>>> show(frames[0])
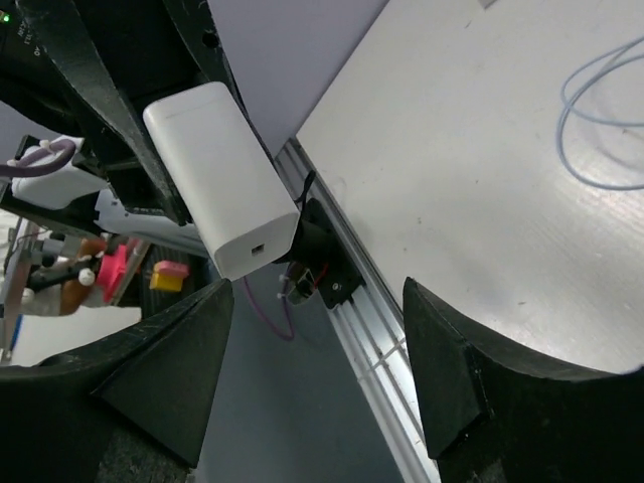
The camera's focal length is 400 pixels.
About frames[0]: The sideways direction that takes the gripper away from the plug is right.
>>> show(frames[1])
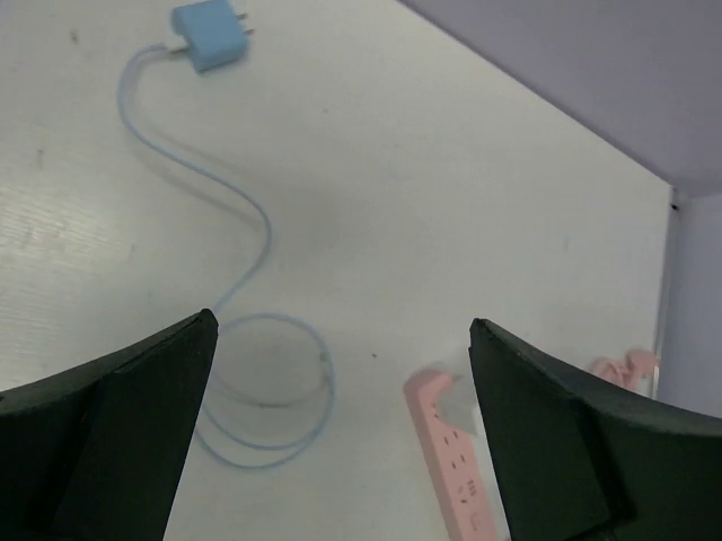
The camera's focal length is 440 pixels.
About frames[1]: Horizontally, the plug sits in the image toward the left.
